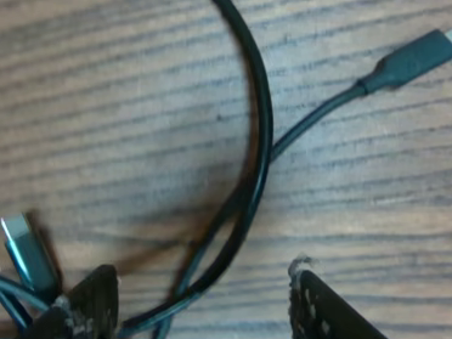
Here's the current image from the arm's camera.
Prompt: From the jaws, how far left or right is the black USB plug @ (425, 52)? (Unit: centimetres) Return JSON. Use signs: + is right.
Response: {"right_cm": 7.7}

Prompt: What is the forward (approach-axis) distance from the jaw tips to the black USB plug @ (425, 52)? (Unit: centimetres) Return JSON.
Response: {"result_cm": 6.9}

